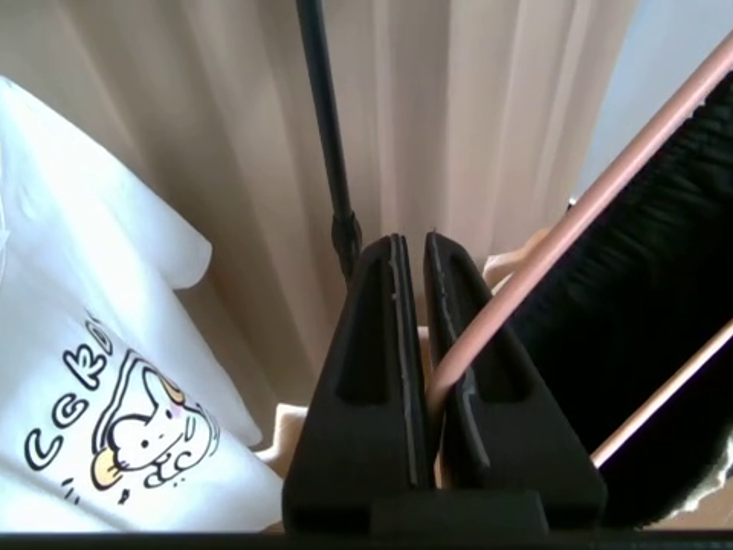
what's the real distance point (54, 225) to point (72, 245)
The estimated distance from point (72, 245) to point (54, 225) is 0.03 metres.
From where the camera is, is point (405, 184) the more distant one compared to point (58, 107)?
Yep.
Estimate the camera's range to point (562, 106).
Point (562, 106) sits 1.16 metres from the camera.
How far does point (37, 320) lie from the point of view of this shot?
From the lens, point (37, 320) is about 0.38 metres away.
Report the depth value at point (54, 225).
In this image, the depth of point (54, 225) is roughly 0.45 metres.
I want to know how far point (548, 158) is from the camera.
Point (548, 158) lies at roughly 1.28 metres from the camera.
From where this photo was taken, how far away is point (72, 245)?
The distance between the camera and point (72, 245) comes out to 0.48 metres.
